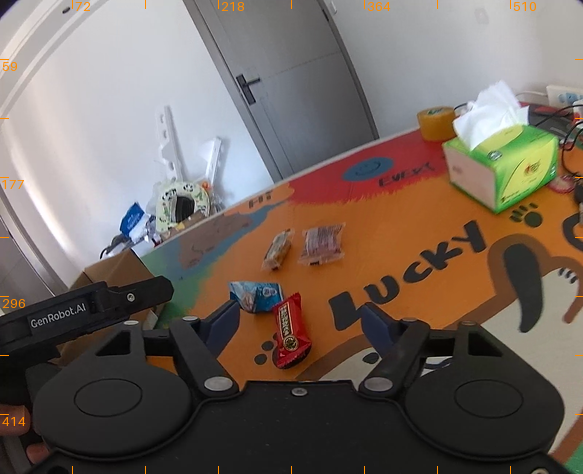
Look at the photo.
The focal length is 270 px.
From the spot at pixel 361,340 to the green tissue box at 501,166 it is 20.9 centimetres.
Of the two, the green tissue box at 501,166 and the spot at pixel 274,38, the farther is the spot at pixel 274,38.
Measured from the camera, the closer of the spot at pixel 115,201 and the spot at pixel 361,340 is the spot at pixel 361,340.
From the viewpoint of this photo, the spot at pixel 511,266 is 18.2 centimetres away.
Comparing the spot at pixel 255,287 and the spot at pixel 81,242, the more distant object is the spot at pixel 81,242.
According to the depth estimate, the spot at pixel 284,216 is 43.1 centimetres from the camera.
